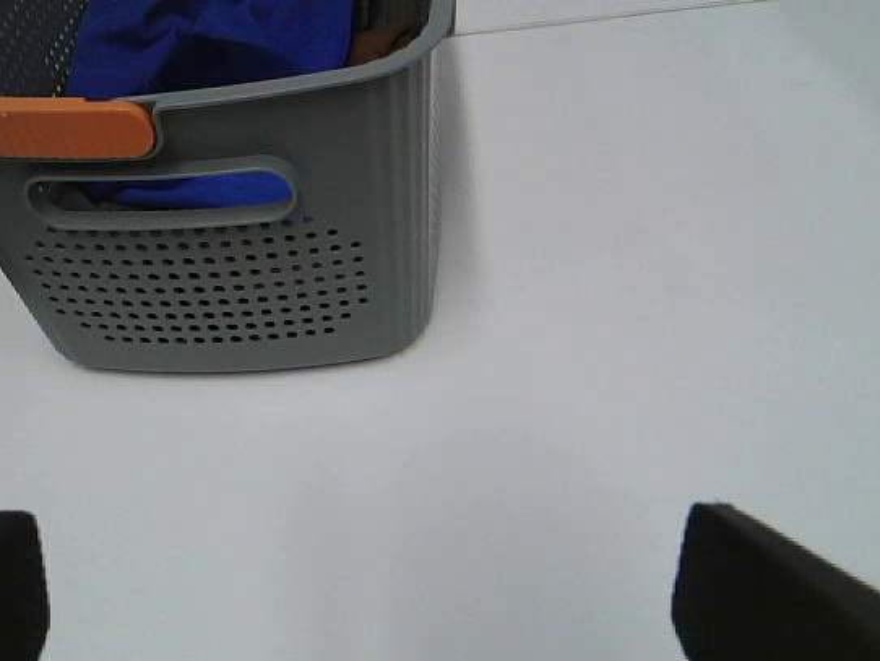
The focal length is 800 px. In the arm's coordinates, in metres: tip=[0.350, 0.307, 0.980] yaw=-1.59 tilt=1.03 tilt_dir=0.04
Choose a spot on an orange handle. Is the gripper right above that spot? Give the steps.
Orange handle: at (5, 120)
Going straight down, the gripper lands: below the picture
Offset right in the picture ≈ -0.145 m
Offset up in the picture ≈ 0.221 m
Picture right, in the arm's axes = (cos(yaw), sin(yaw)) = (cos(-1.59), sin(-1.59)) = (-0.019, -1.000)
Picture up, in the arm's axes = (-sin(yaw), cos(yaw)) = (1.000, -0.019)
Move = offset right × picture right + offset up × picture up = -0.145 × (-0.019, -1.000) + 0.221 × (1.000, -0.019) = (0.224, 0.141) m
Target = tip + move = (0.350, 0.307) + (0.224, 0.141) = (0.574, 0.448) m
Length of the move = √(0.224² + 0.141²) = 0.265 m
Lined up (within 0.02 m)? 0.265 ≥ 0.02, so no
